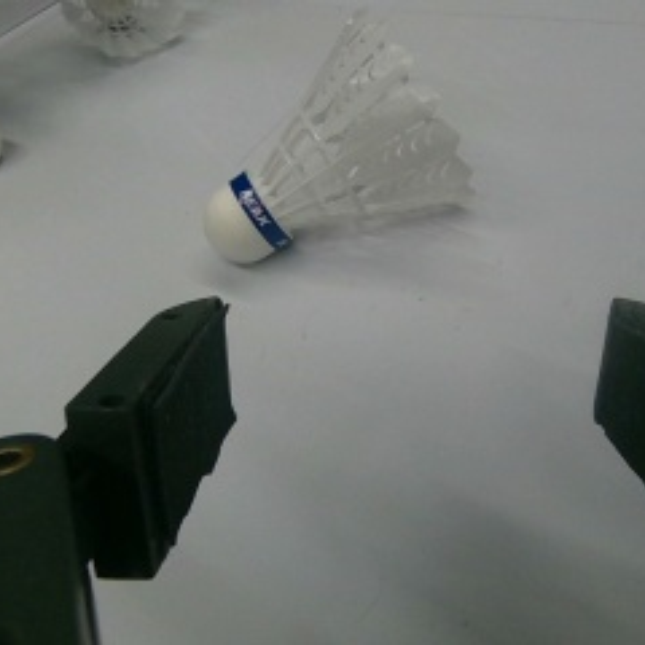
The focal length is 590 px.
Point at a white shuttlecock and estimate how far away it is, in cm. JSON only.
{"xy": [127, 28], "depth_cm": 31.5}
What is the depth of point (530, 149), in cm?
20.7
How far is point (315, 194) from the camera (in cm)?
17.1
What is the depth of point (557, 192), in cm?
19.0
